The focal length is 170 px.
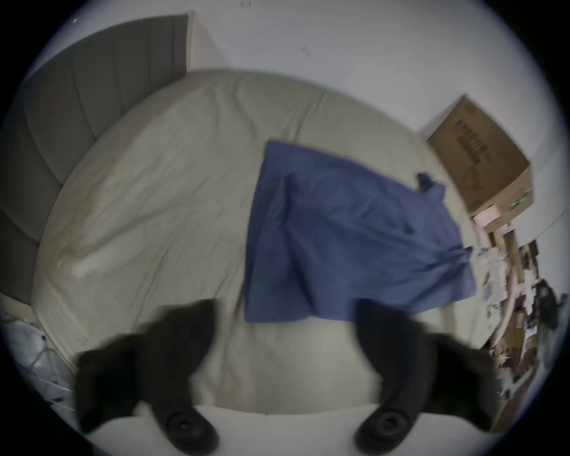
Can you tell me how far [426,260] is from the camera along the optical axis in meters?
0.25

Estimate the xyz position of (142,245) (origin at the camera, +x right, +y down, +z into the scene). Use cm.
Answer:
(-18.2, 2.2, 16.5)

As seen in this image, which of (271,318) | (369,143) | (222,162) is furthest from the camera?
(369,143)

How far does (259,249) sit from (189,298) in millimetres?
101

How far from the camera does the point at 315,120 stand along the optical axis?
369mm

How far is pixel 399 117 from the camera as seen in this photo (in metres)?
0.70

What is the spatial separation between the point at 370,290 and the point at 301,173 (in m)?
0.21

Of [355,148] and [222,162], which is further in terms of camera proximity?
[355,148]

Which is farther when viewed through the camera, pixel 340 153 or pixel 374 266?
pixel 340 153

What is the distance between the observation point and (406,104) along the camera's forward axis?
0.61 meters

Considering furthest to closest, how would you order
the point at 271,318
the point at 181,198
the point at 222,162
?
the point at 222,162
the point at 181,198
the point at 271,318

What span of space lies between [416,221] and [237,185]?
13.74 inches

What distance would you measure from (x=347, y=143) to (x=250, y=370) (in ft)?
1.50

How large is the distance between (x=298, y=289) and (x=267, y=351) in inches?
3.18

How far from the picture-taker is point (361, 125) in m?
0.44

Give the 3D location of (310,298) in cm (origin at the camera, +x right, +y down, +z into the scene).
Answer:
(2.9, 8.0, 18.3)

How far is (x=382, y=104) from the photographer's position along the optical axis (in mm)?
667

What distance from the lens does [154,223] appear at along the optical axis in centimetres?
18.1

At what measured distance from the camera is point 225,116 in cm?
30.2

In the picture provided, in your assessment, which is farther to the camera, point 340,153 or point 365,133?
point 365,133

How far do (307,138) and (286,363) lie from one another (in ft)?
1.26

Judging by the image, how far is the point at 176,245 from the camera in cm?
17.8

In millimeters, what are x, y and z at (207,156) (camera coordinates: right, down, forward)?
(-128, -120, 244)
